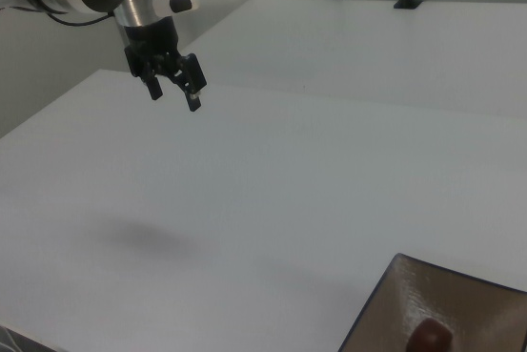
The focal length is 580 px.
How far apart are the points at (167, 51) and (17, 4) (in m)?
0.222
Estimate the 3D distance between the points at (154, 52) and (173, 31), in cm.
4.7
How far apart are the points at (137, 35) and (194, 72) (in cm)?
10.4
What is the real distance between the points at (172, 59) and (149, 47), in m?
0.043
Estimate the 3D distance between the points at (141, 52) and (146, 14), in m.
0.071
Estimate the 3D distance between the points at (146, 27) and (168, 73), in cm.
8.3
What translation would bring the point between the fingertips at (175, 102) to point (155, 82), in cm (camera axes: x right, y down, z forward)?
-3.7, -3.5, 1.0
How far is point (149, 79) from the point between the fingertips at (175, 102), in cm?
6.0
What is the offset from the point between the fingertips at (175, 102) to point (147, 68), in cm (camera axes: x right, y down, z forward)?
-3.9, -5.5, -4.4
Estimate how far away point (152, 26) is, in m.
0.886
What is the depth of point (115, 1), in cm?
77.3
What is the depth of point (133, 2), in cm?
84.3
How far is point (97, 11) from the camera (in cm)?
77.0
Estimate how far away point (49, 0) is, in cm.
76.7
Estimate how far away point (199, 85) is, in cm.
93.1
